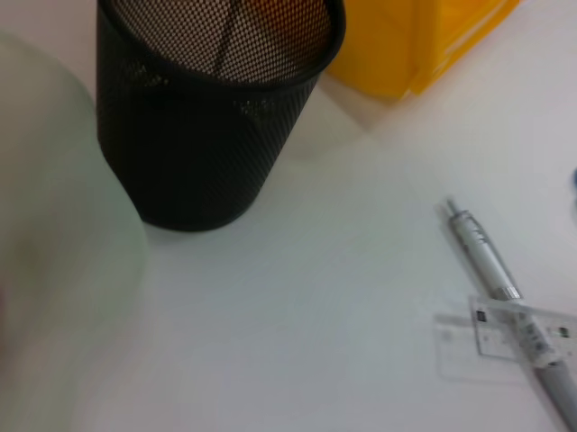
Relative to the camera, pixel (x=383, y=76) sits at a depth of 28.0 cm.
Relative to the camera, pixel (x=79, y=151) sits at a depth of 19.7 cm.
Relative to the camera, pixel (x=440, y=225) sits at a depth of 29.1 cm.
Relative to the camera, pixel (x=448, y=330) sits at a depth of 26.3 cm.
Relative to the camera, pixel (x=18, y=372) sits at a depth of 18.0 cm.
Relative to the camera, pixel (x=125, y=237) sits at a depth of 18.6 cm.
